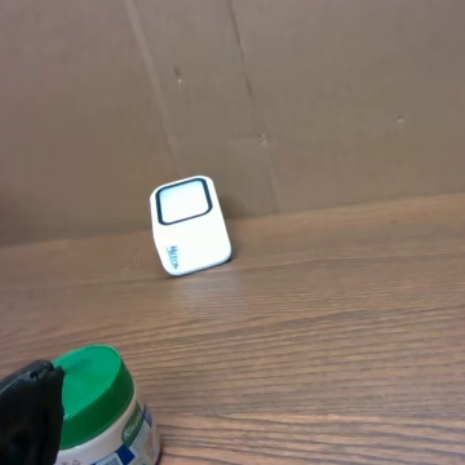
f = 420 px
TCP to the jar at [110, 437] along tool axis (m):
0.107
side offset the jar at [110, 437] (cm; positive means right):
-10.7
